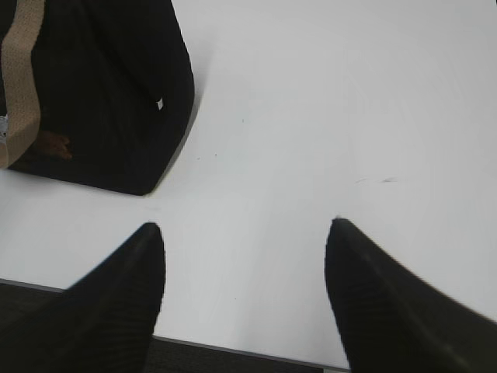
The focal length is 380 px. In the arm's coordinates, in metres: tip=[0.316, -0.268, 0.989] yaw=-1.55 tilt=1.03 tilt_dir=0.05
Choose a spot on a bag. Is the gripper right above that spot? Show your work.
Bag: at (109, 85)
Going straight down, the gripper lands at: (252, 366)
Offset right in the image ≈ -0.114 m
Offset up in the image ≈ 0.193 m
Image right, in the arm's axes = (cos(yaw), sin(yaw)) = (cos(-1.55), sin(-1.55)) = (0.021, -1.000)
Image up, in the arm's axes = (-sin(yaw), cos(yaw)) = (1.000, 0.021)
Move = offset right · image right + offset up · image up = -0.114 · (0.021, -1.000) + 0.193 · (1.000, 0.021) = (0.191, 0.118) m
Target = tip + move = (0.316, -0.268) + (0.191, 0.118) = (0.507, -0.150) m
Distance to move = √(0.191² + 0.118²) = 0.225 m
Lined up (within 0.02 m)? 0.225 ≥ 0.02, so no
